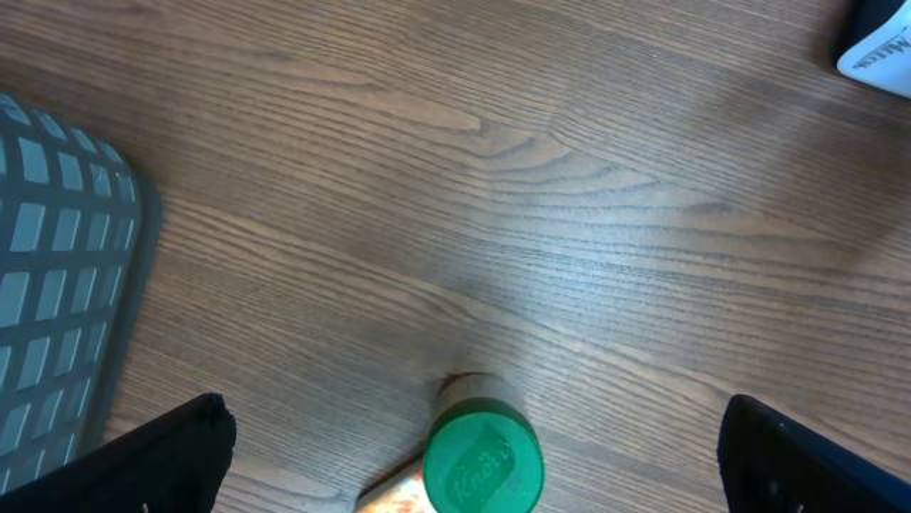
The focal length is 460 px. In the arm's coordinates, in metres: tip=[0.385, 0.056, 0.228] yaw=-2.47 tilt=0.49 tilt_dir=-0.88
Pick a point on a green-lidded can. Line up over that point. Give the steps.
Green-lidded can: at (481, 455)
Spot straight below the gripper: (458, 315)
Gap right in the image: about 0.014 m
Gap up in the image: about -0.066 m
Image right, in the arm's axes = (cos(yaw), sin(yaw)) = (cos(-2.47), sin(-2.47)) = (-0.783, -0.622)
Image up, in the arm's axes = (-sin(yaw), cos(yaw)) = (0.622, -0.783)
Move = gap right * image right + gap up * image up = 0.014 * (-0.783, -0.622) + (-0.066) * (0.622, -0.783) = (-0.052, 0.043) m
New position = tip + move = (0.385, 0.056) + (-0.052, 0.043) = (0.333, 0.099) m
Length of the move = sqrt((-0.052)^2 + 0.043^2) = 0.067 m
Lined up before moving (within 0.02 m)? 0.067 >= 0.02, so no
